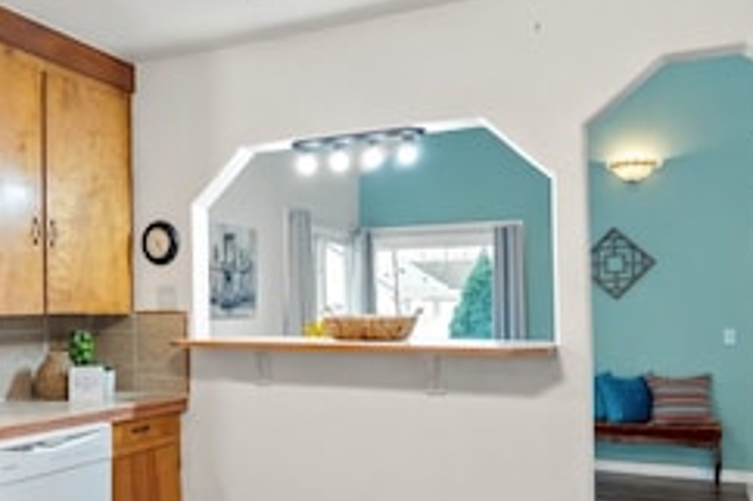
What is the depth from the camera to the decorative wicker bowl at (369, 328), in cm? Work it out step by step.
Edge pixels: (321, 327), (416, 327)
Actual size across the line of sight ≈ 39.1 cm
Apparent size = 416 - 321 = 95 px
Focal length ≈ 810 px
Depth = focal length × actual size / apparent size = 810 × 39.1 / 95 = 333.4 cm
